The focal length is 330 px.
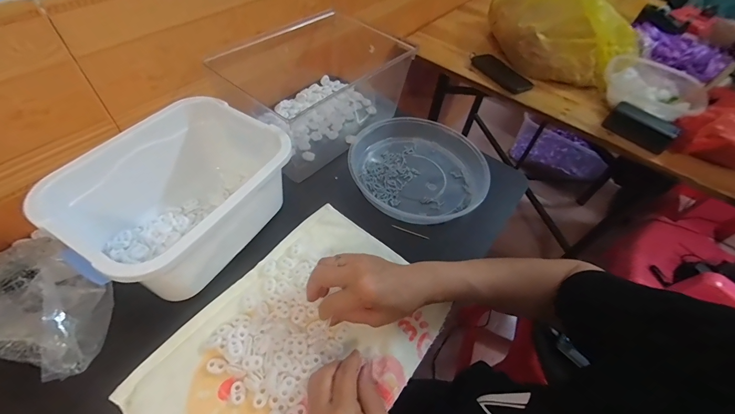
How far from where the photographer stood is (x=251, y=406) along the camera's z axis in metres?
0.34

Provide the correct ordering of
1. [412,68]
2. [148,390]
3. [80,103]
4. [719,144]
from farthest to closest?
[412,68], [719,144], [80,103], [148,390]

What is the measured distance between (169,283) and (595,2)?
3.428 feet

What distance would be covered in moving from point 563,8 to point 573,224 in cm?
122.1

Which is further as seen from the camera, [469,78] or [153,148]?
[469,78]

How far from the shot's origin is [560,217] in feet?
5.78

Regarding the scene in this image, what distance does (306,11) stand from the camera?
639 millimetres

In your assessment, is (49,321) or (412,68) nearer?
(49,321)

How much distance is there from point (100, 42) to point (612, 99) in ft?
3.31

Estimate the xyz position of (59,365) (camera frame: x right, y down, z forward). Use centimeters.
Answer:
(-27.1, 13.9, 28.8)

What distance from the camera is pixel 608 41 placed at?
0.85 metres

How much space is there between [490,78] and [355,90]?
0.38m

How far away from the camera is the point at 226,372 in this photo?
0.36 meters

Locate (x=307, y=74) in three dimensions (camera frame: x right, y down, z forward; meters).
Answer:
(-0.137, -0.301, 0.744)

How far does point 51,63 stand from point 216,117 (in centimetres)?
17.9

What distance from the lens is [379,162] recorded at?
586 millimetres

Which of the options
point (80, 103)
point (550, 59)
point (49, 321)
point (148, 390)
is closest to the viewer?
point (49, 321)

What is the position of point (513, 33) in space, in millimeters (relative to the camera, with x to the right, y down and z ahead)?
(388, -459, 868)

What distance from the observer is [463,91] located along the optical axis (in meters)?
1.10

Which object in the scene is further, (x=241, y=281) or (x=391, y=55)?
(x=391, y=55)

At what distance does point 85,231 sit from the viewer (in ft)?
1.34

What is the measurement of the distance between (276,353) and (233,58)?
47.4 centimetres

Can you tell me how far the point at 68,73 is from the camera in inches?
15.26
